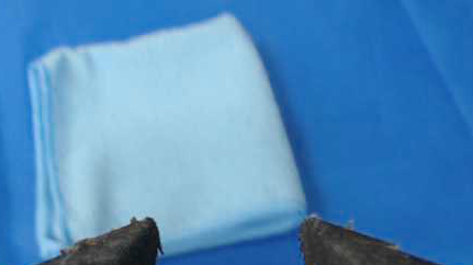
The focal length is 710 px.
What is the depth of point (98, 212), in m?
0.393
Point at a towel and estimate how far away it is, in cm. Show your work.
Location: (157, 126)
Edge pixels: (36, 167), (280, 117)
Apparent size = √((280 − 36)² + (167 − 117)²) = 249 px
True size ≈ 14.5 cm
Distance from the camera = focal length × true size ÷ apparent size = 710 × 14.5 ÷ 249 = 41.3 cm
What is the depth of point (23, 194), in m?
0.414
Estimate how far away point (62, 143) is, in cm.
41.6
